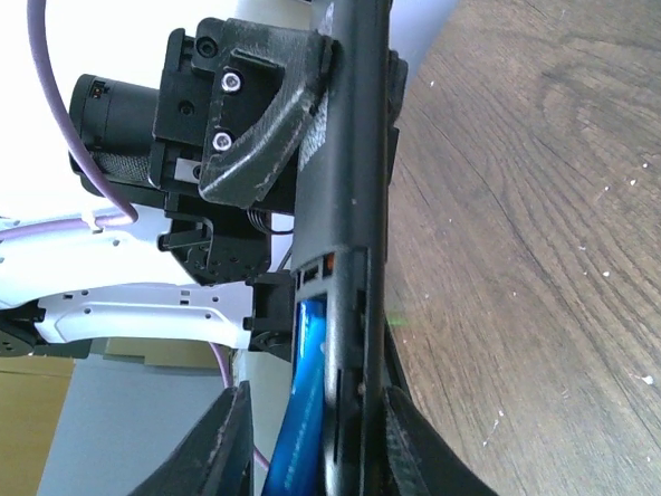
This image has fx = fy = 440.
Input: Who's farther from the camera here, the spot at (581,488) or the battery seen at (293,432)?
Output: the spot at (581,488)
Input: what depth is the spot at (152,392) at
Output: 3059 millimeters
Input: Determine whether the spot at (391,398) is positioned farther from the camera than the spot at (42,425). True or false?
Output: false
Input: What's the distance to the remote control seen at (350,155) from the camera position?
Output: 93 millimeters
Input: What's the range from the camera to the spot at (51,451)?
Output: 2603 millimeters
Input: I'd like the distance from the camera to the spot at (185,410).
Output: 3080 millimeters
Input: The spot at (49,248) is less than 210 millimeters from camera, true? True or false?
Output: false
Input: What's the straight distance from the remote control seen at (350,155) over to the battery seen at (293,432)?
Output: 57 millimeters
